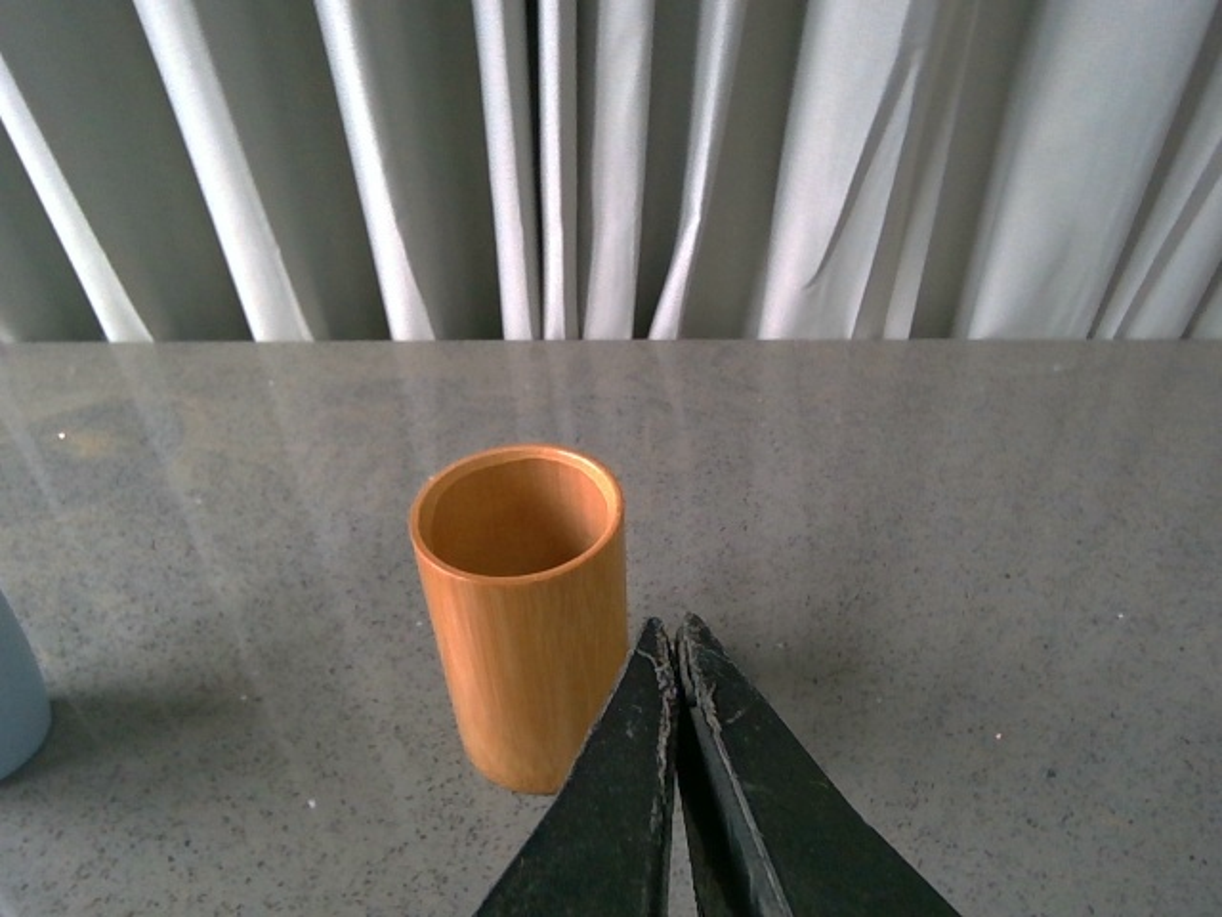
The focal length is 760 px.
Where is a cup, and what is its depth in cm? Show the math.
Pixel: (516, 526)
Endpoints: (513, 445), (526, 791)
Size in the image = √((526 - 513)² + (791 - 445)²) = 346 px
True size ≈ 14.9 cm
Distance = focal length × true size / size in the image = 760 × 14.9 / 346 = 32.7 cm
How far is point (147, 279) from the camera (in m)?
0.673
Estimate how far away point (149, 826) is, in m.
0.322
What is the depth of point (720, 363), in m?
0.640
